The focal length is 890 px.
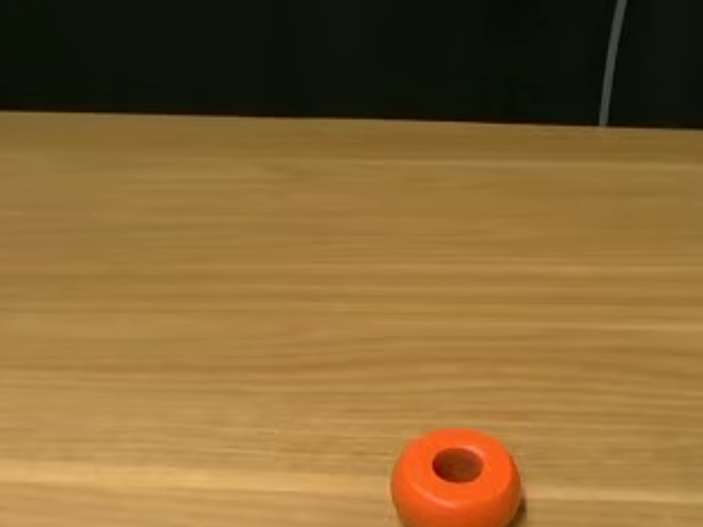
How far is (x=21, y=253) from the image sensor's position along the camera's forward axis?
18.09 inches

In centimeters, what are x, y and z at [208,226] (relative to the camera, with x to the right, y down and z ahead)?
(-7.7, -2.0, 48.3)

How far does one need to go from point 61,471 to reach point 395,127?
0.36 meters

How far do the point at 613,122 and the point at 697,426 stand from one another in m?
0.40

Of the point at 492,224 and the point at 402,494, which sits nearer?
the point at 402,494

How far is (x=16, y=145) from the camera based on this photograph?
586 millimetres

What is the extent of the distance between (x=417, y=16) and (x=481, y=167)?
0.18m

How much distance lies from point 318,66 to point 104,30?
167mm

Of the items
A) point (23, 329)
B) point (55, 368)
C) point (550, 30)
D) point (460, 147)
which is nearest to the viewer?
point (55, 368)

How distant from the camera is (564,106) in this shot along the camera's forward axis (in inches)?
27.27

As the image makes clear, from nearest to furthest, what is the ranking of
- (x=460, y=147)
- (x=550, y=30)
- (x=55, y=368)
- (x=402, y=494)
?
1. (x=402, y=494)
2. (x=55, y=368)
3. (x=460, y=147)
4. (x=550, y=30)

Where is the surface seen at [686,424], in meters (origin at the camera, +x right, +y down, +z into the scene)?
(0.131, 0.063, 0.335)

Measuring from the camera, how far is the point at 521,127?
604 millimetres

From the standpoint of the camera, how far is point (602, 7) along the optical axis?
655 millimetres

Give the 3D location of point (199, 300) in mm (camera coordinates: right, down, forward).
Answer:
(-71, 18, 418)

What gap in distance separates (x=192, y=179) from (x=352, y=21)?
0.707ft

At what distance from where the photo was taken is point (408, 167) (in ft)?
1.80

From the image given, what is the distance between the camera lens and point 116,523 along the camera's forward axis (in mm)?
297

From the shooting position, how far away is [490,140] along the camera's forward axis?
23.02 inches

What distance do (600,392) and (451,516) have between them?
108 millimetres

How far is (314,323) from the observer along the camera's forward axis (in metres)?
0.40

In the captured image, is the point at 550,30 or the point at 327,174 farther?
the point at 550,30

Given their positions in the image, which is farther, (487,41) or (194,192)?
(487,41)
